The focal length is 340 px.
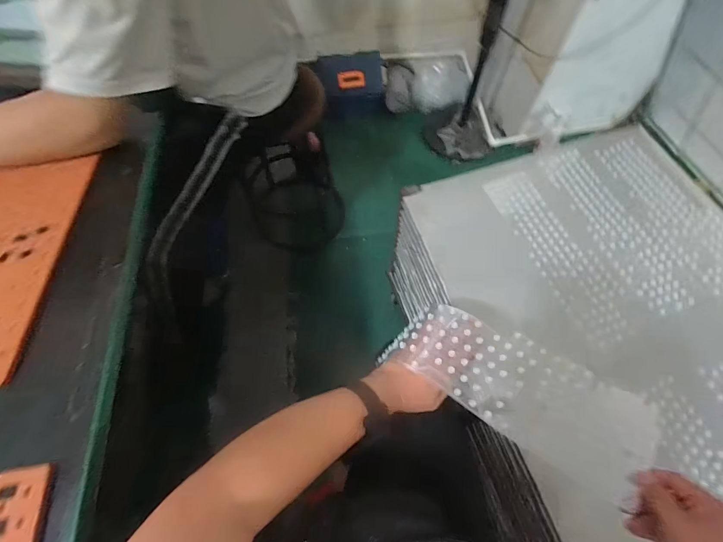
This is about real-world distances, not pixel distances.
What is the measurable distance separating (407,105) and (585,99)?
0.72 metres

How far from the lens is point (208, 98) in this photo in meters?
0.69

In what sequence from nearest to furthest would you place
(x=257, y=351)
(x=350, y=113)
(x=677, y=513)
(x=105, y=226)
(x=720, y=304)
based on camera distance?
(x=677, y=513) < (x=105, y=226) < (x=720, y=304) < (x=257, y=351) < (x=350, y=113)

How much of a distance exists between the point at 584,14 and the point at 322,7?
94.8cm

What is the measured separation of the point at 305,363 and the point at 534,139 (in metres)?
1.31

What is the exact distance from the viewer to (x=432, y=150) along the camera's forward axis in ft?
5.06

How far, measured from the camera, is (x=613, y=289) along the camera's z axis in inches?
26.09

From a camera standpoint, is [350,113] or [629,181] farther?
[350,113]

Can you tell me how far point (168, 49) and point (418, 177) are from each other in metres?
1.11

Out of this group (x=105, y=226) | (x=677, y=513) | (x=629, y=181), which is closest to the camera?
(x=677, y=513)

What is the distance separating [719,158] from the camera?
2.171 ft

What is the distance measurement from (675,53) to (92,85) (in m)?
0.97

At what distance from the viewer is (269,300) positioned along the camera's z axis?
1181 mm

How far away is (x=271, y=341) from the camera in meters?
1.16

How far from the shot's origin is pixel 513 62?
1.38 metres

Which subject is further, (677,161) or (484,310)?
(677,161)

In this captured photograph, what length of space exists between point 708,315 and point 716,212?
23.7cm

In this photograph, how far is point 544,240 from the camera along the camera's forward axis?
72.2cm

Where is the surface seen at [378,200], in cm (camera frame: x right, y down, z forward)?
(7.5, -30.3, 145.1)

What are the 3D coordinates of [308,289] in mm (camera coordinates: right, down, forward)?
(-194, 67, 1241)

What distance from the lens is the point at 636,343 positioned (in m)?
0.61

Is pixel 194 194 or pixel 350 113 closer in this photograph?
pixel 194 194

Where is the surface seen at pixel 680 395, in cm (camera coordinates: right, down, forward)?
(53.5, 20.8, 56.8)
